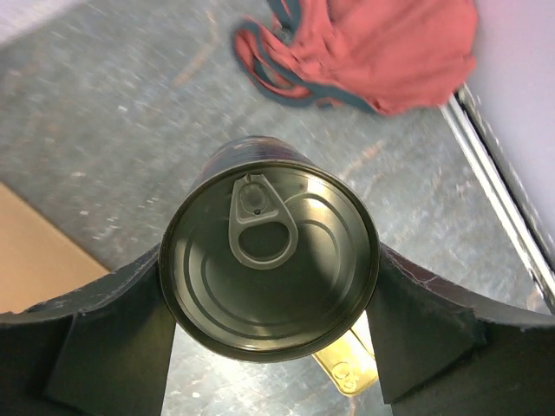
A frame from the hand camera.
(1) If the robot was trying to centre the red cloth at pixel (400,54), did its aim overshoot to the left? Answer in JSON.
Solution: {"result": "yes"}
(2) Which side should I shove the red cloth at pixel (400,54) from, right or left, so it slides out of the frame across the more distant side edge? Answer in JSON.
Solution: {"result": "right"}
